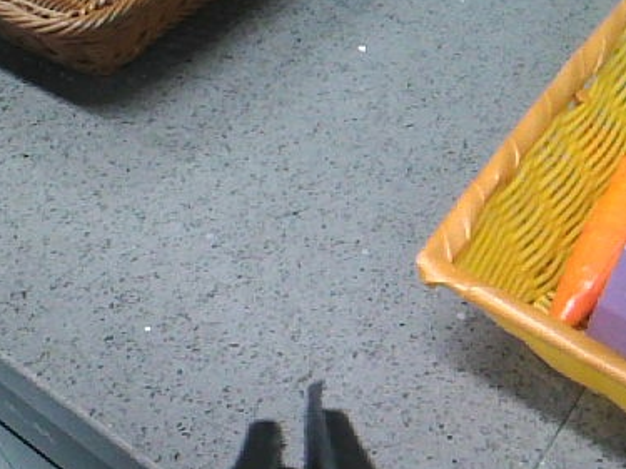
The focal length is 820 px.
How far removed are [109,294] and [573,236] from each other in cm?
22.2

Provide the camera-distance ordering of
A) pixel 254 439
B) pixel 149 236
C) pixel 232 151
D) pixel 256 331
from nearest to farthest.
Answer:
pixel 254 439
pixel 256 331
pixel 149 236
pixel 232 151

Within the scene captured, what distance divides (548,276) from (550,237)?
0.018 m

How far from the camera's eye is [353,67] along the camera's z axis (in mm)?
511

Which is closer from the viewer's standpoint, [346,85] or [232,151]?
[232,151]

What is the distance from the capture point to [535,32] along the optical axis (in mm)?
533

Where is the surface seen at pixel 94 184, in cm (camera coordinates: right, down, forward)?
(-12.0, -2.7, 44.7)

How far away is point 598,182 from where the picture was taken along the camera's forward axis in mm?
407

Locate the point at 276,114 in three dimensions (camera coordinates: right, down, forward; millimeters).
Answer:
(-22, -70, 484)

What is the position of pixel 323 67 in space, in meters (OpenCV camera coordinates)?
(0.006, -0.103, 0.512)

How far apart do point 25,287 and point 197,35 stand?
0.216 metres

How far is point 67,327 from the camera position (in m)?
0.383

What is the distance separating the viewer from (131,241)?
1.374 feet

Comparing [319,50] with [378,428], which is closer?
[378,428]

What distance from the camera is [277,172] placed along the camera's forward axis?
1.479 feet

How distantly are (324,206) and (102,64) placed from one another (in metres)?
0.167

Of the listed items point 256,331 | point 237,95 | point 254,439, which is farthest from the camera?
point 237,95

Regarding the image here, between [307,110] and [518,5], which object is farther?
[518,5]

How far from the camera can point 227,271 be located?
405 millimetres

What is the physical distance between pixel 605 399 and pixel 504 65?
23.3 cm

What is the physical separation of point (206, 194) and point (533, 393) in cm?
19.6

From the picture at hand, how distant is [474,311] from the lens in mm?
386

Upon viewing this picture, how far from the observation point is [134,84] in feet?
1.650
